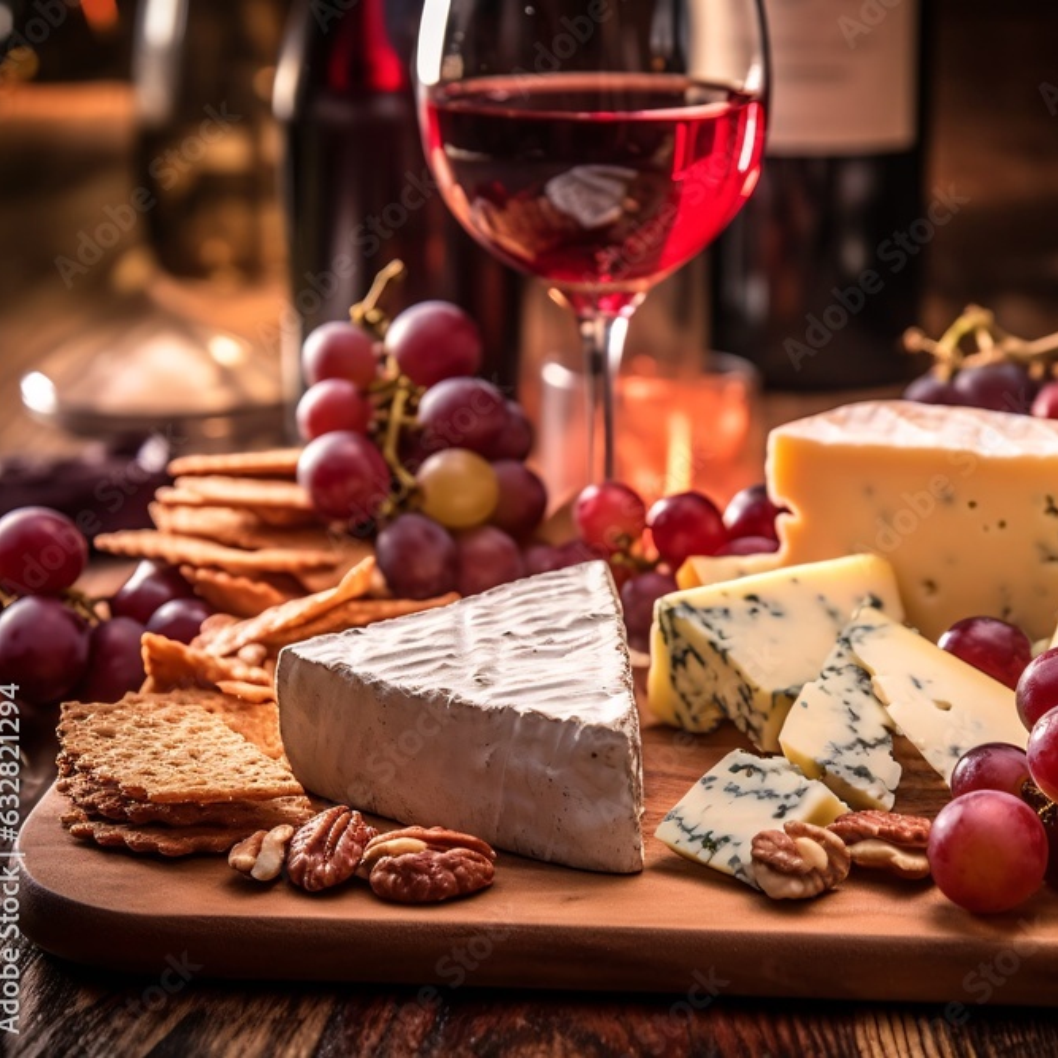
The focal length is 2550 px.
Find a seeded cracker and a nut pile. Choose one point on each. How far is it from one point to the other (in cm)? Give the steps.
Seeded cracker: pixel (180, 812), depth ≈ 60.6 cm
Nut pile: pixel (367, 858), depth ≈ 59.5 cm
Difference in the image plane ≈ 4.7 cm
Depth difference = 60.6 - 59.5 = 1.1 cm
Distance = √(difference in the image plane² + depth difference²) = √(4.7² + 1.1²) = 4.8 cm
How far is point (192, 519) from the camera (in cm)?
76.5
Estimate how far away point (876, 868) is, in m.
0.605
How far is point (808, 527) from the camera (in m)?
0.764
